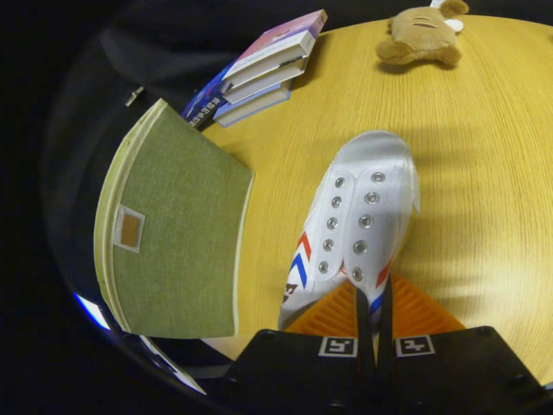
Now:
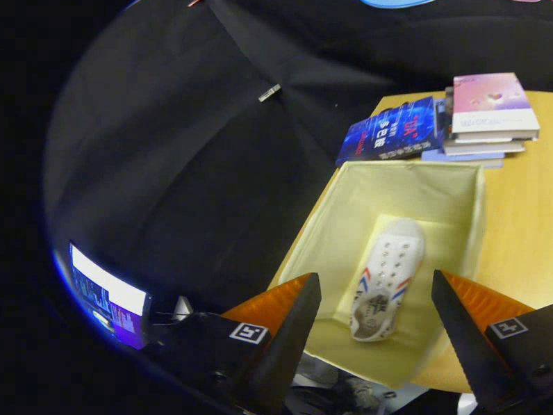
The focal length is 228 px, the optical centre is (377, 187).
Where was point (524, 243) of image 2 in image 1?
[291, 177]
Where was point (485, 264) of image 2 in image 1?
[248, 217]
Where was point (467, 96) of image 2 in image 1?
[259, 43]
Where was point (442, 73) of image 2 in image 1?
hidden
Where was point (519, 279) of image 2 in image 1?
[284, 225]
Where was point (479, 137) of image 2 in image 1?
[249, 75]
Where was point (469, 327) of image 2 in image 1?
on the gripper
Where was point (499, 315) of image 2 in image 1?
on the gripper
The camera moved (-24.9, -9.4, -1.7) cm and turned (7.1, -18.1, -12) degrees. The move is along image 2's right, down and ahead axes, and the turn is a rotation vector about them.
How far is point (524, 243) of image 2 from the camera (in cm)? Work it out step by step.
In image 1: (291, 177)
Lens distortion: too large to triangulate
Depth ≈ 29.7 cm
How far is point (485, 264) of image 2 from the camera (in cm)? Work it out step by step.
In image 1: (248, 217)
Lens distortion: too large to triangulate
Depth ≈ 30.7 cm
